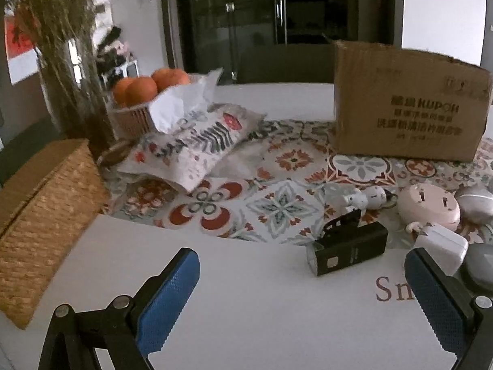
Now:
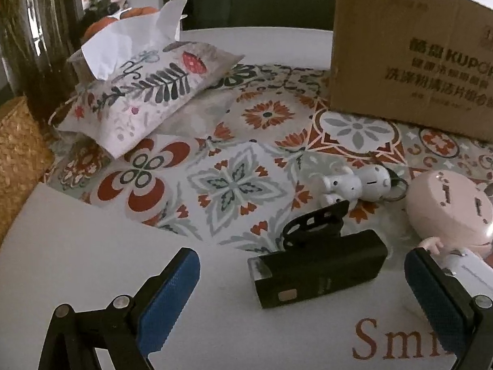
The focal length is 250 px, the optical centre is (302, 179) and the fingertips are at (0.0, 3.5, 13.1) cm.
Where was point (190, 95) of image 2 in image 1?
[231, 147]
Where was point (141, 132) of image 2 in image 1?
[204, 174]
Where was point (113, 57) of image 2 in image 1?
[171, 115]
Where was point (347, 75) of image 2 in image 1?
[349, 128]
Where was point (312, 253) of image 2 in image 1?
[343, 236]
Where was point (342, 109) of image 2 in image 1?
[347, 152]
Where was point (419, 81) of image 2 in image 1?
[400, 125]
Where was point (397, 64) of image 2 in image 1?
[384, 116]
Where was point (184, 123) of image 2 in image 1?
[231, 168]
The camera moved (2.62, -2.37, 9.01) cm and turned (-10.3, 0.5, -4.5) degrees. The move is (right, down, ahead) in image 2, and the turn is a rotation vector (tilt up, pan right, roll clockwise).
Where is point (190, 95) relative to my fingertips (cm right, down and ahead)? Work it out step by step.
Same point in image 1: (231, 147)
Lens distortion: too large to triangulate
Estimated depth ≈ 24.7 cm
Right of the camera ≈ -12.5 cm
Down from the camera ≈ -9.3 cm
From the fingertips = (right, down, depth) − fingertips = (-12.5, -9.3, 24.7) − (0.0, 3.5, 13.1) = (-12.5, -12.8, 11.6) cm
Between the fingers? no
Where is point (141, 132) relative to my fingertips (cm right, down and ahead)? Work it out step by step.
Same point in image 1: (204, 174)
Lens distortion: too large to triangulate
Estimated depth ≈ 18.7 cm
Right of the camera ≈ -14.4 cm
Down from the camera ≈ -4.2 cm
From the fingertips = (right, down, depth) − fingertips = (-14.4, -4.2, 18.7) − (0.0, 3.5, 13.1) = (-14.4, -7.7, 5.6) cm
Between the fingers? no
